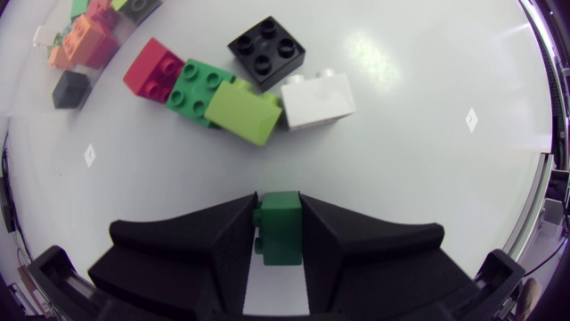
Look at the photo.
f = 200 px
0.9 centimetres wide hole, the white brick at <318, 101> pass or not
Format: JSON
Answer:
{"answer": false}
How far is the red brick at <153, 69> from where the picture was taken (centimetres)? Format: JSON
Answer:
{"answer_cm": 9.0}
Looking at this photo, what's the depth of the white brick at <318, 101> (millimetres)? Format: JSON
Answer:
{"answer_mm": 87}
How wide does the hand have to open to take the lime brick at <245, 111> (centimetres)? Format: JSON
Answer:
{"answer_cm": 2.0}
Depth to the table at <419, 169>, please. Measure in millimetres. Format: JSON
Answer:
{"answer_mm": 116}
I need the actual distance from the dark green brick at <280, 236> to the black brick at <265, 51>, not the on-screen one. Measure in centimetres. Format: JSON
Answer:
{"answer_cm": 9.6}
